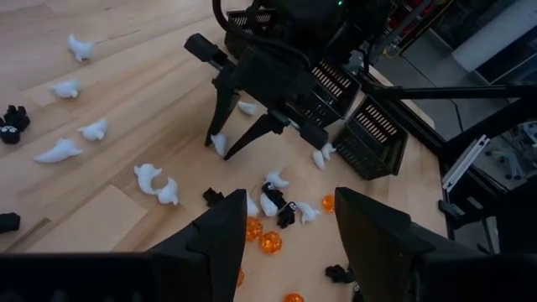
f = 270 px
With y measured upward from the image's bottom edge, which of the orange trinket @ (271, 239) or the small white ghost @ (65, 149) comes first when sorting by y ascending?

The orange trinket

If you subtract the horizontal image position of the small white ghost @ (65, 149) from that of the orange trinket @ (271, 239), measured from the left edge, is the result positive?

Yes

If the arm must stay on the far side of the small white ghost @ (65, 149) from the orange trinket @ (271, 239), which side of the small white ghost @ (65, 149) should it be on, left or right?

Left

